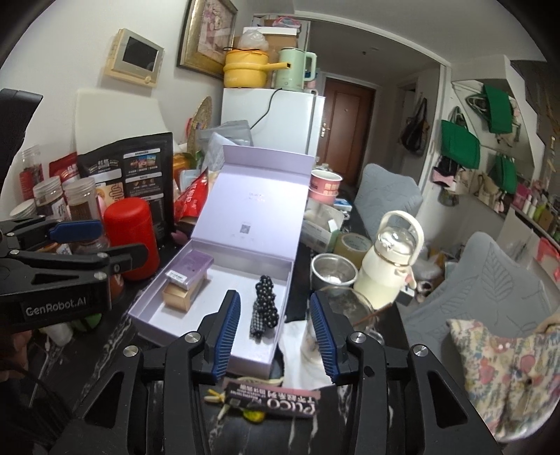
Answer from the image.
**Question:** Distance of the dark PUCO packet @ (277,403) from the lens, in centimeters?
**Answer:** 20.1 cm

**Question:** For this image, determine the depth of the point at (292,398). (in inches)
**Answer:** 8.5 in

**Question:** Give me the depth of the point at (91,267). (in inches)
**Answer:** 3.3 in

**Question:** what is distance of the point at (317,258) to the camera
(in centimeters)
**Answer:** 43.7 cm

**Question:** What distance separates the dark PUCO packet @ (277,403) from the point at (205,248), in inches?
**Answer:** 12.9 in

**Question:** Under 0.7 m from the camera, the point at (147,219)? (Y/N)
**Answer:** Y

